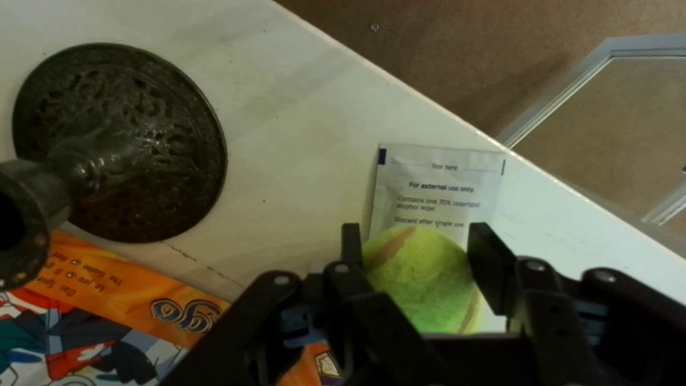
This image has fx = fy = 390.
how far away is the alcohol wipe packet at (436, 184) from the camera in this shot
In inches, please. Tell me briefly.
The distance between the lens and the alcohol wipe packet at (436, 184) is 8in.
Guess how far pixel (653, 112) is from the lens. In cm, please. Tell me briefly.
Pixel (653, 112) sits 90cm from the camera.
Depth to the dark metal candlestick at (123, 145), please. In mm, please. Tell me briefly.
From the viewpoint of this photo, the dark metal candlestick at (123, 145) is 159mm away.
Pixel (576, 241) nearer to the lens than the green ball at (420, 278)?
no
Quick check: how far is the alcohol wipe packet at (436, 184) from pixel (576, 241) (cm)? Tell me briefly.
A string stretched from the alcohol wipe packet at (436, 184) to pixel (576, 241) would measure 9cm.
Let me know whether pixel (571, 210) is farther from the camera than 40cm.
no
